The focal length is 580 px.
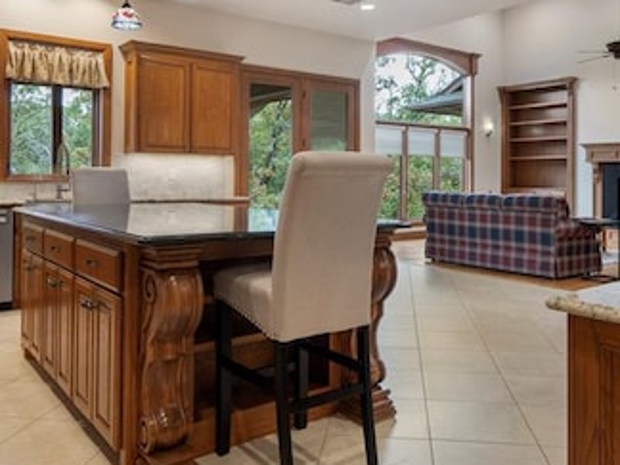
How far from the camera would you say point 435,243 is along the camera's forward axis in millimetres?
6903

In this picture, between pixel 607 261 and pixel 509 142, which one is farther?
pixel 509 142

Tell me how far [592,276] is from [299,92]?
3.92 metres

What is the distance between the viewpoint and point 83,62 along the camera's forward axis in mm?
5471

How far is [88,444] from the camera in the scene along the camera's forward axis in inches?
99.7

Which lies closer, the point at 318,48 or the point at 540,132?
the point at 318,48

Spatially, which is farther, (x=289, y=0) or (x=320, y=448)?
(x=289, y=0)

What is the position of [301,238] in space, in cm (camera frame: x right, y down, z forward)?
(-3, 1, 199)

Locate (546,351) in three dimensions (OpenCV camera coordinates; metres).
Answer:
(1.48, 0.72, 3.67)

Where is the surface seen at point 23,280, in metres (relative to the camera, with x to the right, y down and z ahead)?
(-1.64, 0.26, 3.50)

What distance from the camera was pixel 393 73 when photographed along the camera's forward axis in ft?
30.9

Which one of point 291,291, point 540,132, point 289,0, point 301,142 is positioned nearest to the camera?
point 291,291

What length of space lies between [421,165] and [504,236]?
390 cm

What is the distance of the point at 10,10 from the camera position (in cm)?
515

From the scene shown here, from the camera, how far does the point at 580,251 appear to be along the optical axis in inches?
232

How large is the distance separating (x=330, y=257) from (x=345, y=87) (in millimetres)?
5744

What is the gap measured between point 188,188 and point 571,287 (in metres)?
3.99

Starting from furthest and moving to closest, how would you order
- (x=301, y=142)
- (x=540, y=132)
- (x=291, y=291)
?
(x=540, y=132)
(x=301, y=142)
(x=291, y=291)

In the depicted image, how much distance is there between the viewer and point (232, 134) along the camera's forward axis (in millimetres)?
6318

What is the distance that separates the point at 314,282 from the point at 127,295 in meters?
0.67

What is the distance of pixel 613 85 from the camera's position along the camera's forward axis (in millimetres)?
8812

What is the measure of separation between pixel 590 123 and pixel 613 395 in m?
9.19

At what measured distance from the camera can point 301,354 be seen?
256 cm
